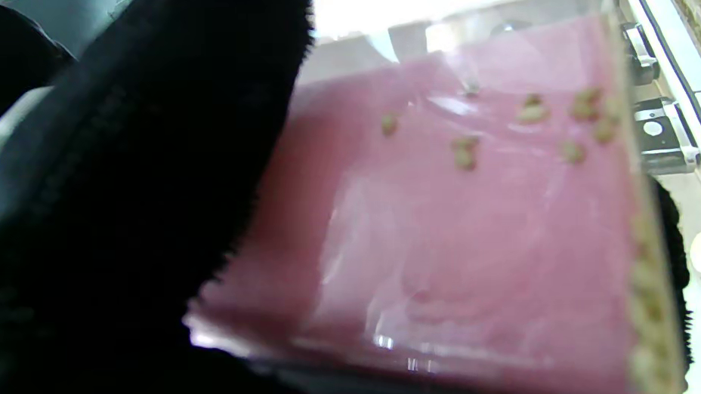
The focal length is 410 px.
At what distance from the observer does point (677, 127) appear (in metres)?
0.52

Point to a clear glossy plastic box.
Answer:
(464, 213)

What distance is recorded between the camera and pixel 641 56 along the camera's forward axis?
1.924ft

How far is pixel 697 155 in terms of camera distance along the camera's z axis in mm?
491

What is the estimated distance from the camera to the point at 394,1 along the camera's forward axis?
0.79m

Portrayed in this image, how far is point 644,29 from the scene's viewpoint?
59.4cm

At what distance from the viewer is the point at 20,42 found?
16.8cm

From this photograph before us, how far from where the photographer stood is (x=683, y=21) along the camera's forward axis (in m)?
0.54
